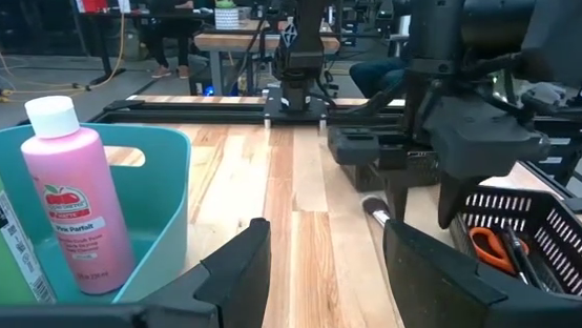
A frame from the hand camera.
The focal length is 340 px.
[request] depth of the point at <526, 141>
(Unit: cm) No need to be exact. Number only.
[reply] 22
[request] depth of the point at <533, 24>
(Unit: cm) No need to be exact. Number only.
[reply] 18
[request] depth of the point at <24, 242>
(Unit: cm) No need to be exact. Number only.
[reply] 23
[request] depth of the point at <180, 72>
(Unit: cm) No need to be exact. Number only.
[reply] 385
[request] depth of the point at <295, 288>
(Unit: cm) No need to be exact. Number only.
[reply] 30
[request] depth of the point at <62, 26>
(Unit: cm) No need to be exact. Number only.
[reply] 428
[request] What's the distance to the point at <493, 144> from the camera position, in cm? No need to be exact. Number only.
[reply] 22
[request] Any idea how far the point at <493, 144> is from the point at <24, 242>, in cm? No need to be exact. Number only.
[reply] 32
